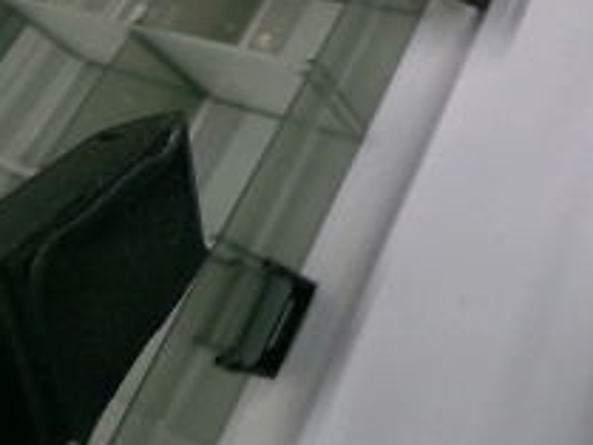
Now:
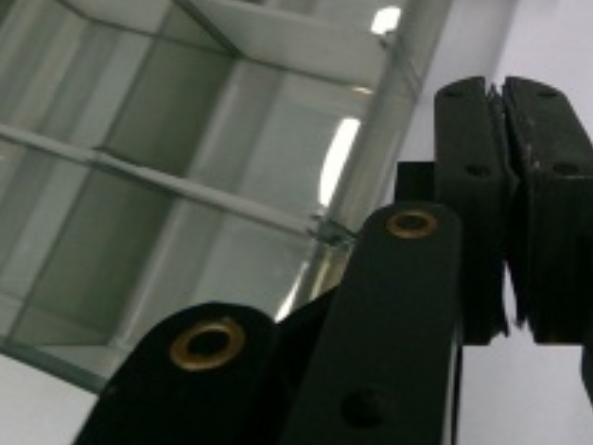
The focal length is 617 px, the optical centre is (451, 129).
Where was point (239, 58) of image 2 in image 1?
[206, 97]
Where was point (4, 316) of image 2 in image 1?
out of view
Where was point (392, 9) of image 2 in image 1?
hidden
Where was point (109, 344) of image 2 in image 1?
hidden
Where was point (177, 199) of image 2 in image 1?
hidden
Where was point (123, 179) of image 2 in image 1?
hidden
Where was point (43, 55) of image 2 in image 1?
[42, 92]
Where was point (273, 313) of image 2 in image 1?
hidden
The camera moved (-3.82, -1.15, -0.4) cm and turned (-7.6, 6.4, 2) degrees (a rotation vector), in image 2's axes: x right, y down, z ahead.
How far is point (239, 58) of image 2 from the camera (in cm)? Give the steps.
Same point in image 1: (206, 97)
Lens distortion: small
Corrected for the turn = (206, 97) rotated by (7.6, -6.4, -2) degrees = (115, 20)
Parallax in x = 115 − 239 = -124 px
Pixels from centre = 115 − 451 = -336 px
Depth = (focal length × move right − pixels from centre × move ahead) / parallax = (617 × (-3.82) − (-336) × (-0.4)) / (-124) = (-2356.94 − 134.4) / (-124) = -2491.34 / (-124) = 20.1 cm
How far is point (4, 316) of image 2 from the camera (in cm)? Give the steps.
Same point in image 1: out of view, so can't triangulate
Estimated depth ≈ 15.5 cm
